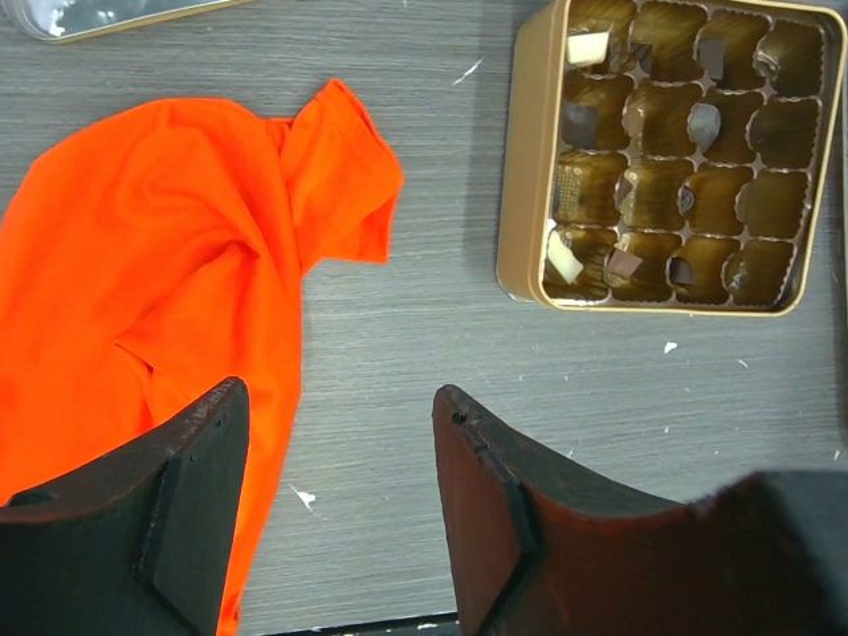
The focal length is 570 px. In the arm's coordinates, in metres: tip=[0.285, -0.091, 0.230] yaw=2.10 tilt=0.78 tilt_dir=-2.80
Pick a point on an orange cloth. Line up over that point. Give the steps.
Orange cloth: at (127, 301)
Going straight down, the gripper lands at: (286, 319)
Offset right in the image ≈ -0.089 m
Offset up in the image ≈ 0.009 m
Image right, in the arm's axes = (cos(yaw), sin(yaw)) = (cos(2.10), sin(2.10)) = (-0.505, 0.863)
Image up, in the arm's axes = (-sin(yaw), cos(yaw)) = (-0.863, -0.505)
Move = offset right × image right + offset up × image up = -0.089 × (-0.505, 0.863) + 0.009 × (-0.863, -0.505) = (0.037, -0.081) m
Goal = tip + move = (0.285, -0.091) + (0.037, -0.081) = (0.322, -0.172) m
Length of the move = √(0.037² + (-0.081)²) = 0.089 m
Lined up before moving (within 0.02 m)? 0.089 ≥ 0.02, so no
